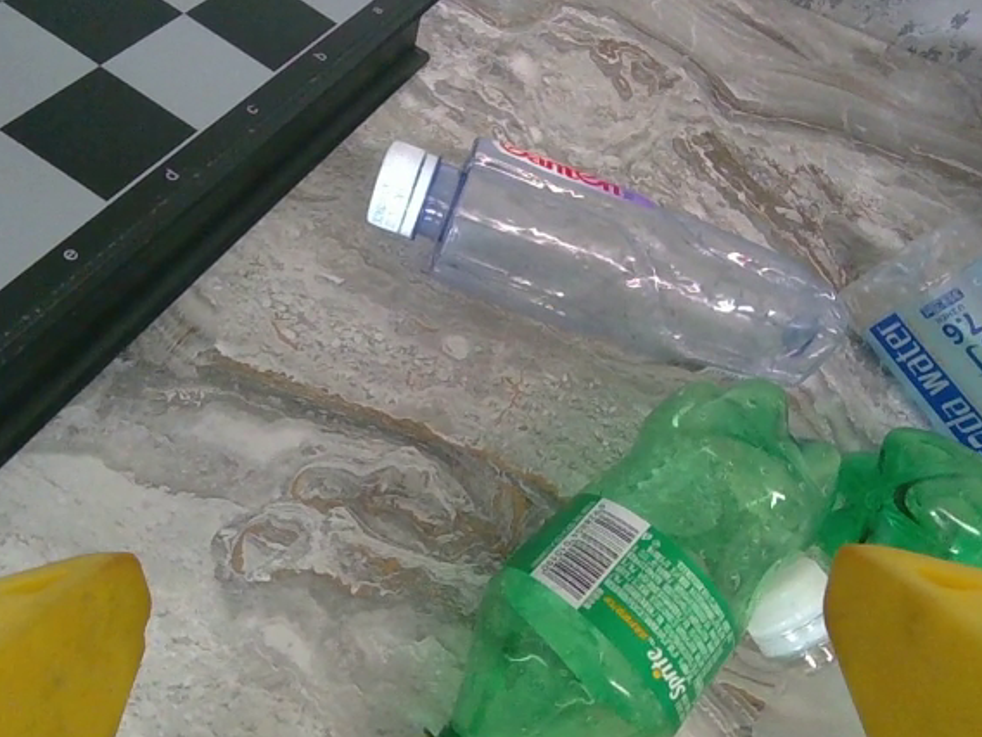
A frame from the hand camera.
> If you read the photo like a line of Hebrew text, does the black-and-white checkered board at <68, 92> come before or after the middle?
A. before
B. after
B.
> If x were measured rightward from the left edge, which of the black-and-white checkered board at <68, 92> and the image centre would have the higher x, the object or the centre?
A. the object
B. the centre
B.
